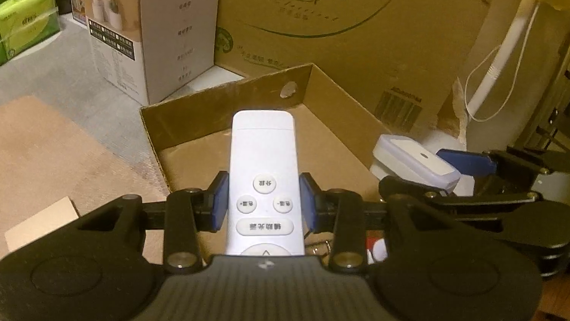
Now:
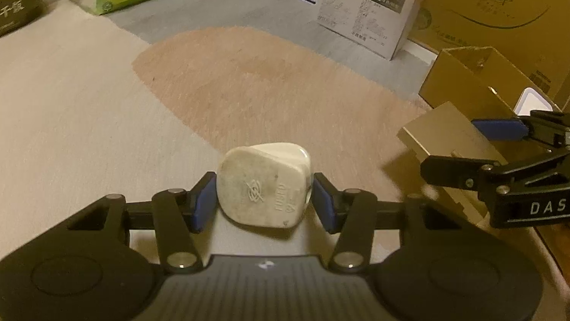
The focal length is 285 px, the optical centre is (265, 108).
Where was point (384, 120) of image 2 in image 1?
[76, 192]
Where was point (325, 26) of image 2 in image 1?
[102, 76]
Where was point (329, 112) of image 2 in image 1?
[33, 185]
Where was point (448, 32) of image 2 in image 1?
[254, 52]
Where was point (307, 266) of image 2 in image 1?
on the gripper
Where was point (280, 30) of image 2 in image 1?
[53, 93]
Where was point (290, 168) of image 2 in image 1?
out of view
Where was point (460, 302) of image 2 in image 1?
on the gripper
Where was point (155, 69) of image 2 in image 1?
out of view
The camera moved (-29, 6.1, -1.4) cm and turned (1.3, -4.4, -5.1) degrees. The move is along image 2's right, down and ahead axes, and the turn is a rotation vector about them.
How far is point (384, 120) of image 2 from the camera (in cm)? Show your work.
In image 1: (76, 192)
Lens distortion: too large to triangulate
Depth by eye ≈ 25.4 cm
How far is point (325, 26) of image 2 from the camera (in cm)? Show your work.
In image 1: (102, 76)
Lens distortion: too large to triangulate
Depth by eye ≈ 39.5 cm
